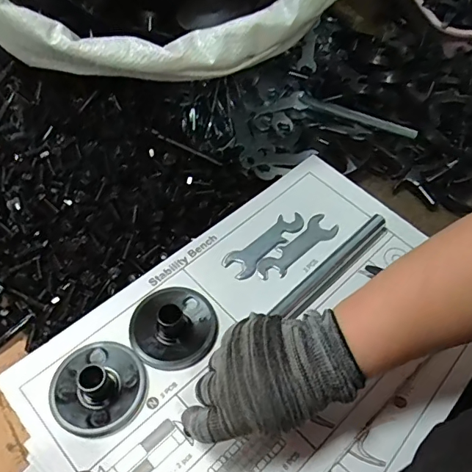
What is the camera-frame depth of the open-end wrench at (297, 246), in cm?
44.1
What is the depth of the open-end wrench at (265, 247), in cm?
44.2
